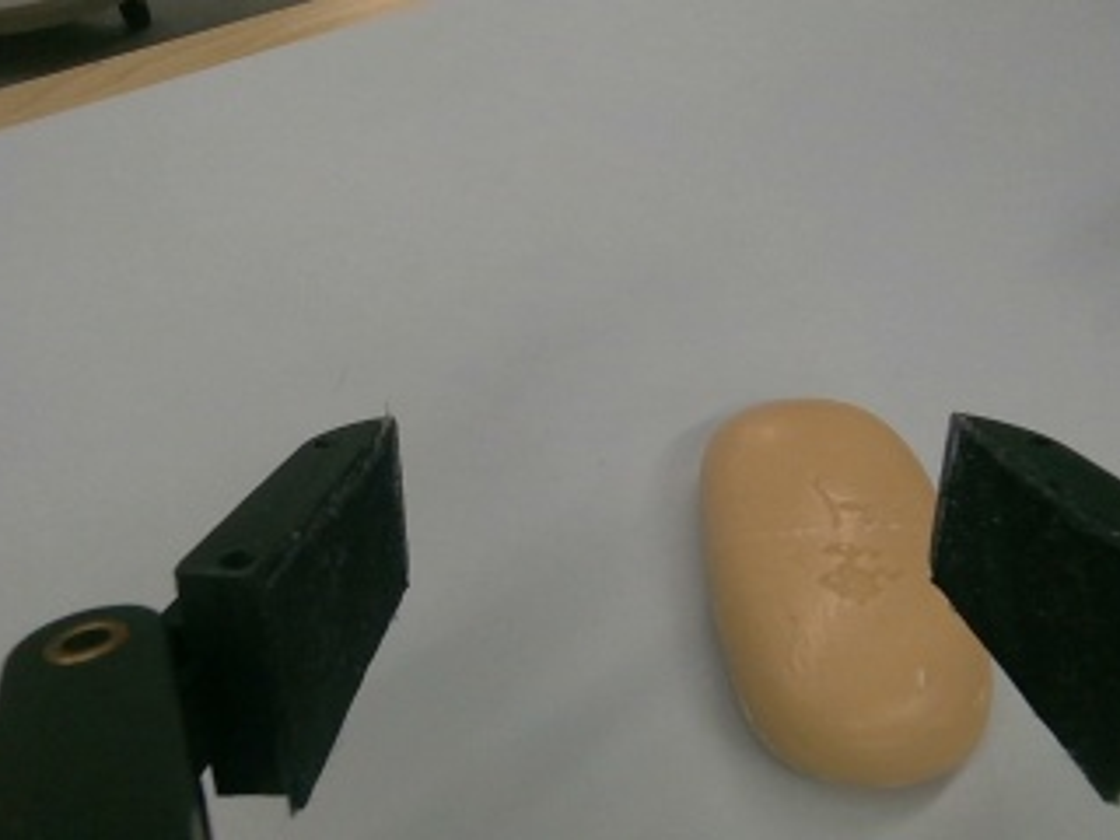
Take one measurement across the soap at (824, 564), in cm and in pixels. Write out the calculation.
Actual size ≈ 8.8 cm
Edges: (771, 404), (899, 786)
Size in pixels = √((899 − 771)² + (786 − 404)²) = 403 px
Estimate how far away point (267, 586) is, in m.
0.066
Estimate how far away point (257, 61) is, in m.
0.327
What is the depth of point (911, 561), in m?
0.162
